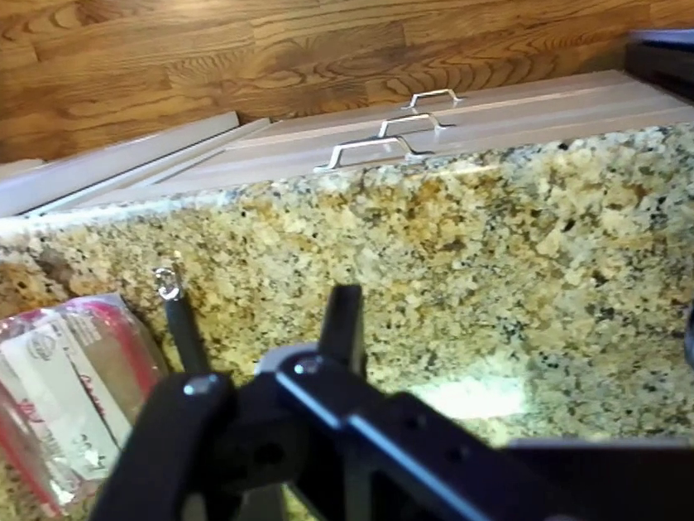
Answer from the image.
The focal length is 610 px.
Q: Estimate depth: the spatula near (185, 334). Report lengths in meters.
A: 0.607 meters
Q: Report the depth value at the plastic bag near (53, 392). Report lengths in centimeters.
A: 58.5 centimeters
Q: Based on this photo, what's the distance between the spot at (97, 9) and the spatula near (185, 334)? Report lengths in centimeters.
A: 124.8 centimeters
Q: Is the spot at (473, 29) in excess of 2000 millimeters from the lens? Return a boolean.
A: False
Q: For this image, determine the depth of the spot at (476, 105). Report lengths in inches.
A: 39.1 inches
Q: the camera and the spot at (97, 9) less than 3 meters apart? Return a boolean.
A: True
